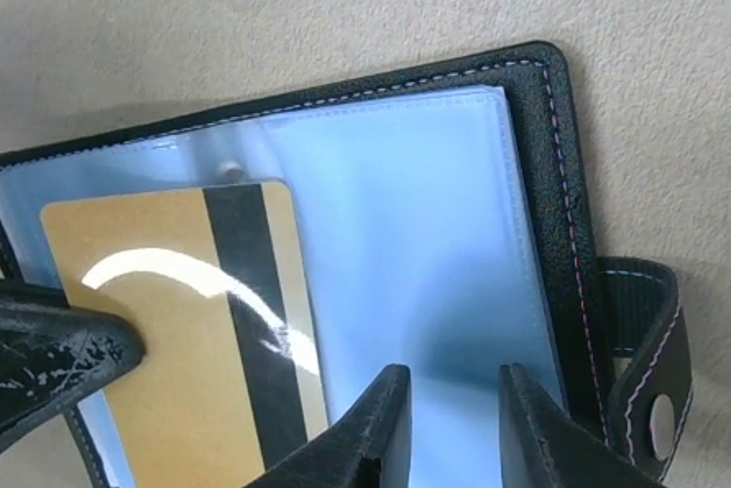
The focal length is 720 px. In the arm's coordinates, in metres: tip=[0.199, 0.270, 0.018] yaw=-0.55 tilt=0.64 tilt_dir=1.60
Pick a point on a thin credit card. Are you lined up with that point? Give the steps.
Thin credit card: pixel (179, 260)
Going straight down, the gripper lands at: (463, 369)
Offset right in the picture ≈ -0.066 m
Offset up in the picture ≈ 0.019 m
Picture right, in the arm's axes = (cos(yaw), sin(yaw)) = (cos(-0.55), sin(-0.55)) = (0.853, -0.523)
Picture up, in the arm's axes = (-sin(yaw), cos(yaw)) = (0.523, 0.853)
Move = offset right × picture right + offset up × picture up = -0.066 × (0.853, -0.523) + 0.019 × (0.523, 0.853) = (-0.046, 0.051) m
Target = tip + move = (0.199, 0.270) + (-0.046, 0.051) = (0.153, 0.321) m
Length of the move = √((-0.046)² + 0.051²) = 0.069 m
Lined up (within 0.02 m)? 0.069 ≥ 0.02, so no
